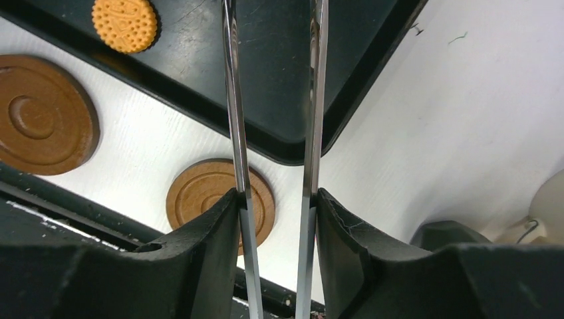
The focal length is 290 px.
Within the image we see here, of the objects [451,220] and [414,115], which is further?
[451,220]

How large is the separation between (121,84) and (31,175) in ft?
0.488

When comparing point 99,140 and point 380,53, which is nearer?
point 380,53

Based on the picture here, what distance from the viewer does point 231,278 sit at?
0.329ft

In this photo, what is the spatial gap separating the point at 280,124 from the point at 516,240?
285mm

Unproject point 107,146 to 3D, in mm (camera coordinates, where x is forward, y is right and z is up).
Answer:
(275, -166, 14)

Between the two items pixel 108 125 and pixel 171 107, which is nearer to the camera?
pixel 171 107

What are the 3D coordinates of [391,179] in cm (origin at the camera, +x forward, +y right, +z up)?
(28.8, 11.1, -1.9)

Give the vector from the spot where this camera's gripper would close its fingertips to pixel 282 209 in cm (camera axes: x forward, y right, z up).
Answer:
(14.9, 0.4, -3.4)

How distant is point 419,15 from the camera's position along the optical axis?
236mm

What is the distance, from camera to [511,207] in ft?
0.982

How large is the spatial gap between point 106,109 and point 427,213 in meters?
0.333

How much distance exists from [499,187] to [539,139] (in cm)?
5.7

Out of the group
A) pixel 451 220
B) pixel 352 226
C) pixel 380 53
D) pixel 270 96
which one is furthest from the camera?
pixel 451 220

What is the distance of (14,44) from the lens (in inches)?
9.54

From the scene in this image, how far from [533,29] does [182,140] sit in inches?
12.61

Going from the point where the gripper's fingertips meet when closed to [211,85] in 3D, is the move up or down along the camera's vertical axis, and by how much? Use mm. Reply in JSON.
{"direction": "up", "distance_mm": 83}

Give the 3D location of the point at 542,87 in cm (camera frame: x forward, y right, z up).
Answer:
(25.7, 23.6, 6.6)

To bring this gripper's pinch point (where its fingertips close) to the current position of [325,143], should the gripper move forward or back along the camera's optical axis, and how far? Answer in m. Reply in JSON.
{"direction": "forward", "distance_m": 0.102}

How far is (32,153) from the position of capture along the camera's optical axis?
0.876 feet

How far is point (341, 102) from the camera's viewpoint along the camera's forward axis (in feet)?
0.834

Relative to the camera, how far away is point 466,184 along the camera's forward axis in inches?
11.41

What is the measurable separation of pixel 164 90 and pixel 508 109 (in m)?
0.310

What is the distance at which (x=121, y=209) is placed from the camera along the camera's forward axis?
29.7cm

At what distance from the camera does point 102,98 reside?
0.848 ft

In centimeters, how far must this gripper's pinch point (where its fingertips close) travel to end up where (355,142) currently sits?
14.9

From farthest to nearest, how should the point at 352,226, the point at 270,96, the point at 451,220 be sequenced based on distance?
the point at 451,220
the point at 270,96
the point at 352,226
